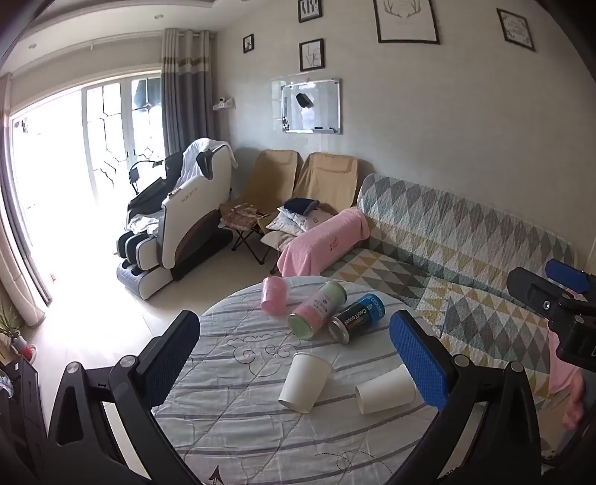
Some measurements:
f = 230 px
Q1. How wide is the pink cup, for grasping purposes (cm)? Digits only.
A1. 5.6

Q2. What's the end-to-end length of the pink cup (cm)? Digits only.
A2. 8.6

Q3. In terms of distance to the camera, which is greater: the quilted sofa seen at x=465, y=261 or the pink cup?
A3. quilted sofa

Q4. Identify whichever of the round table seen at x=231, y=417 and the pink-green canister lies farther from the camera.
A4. pink-green canister

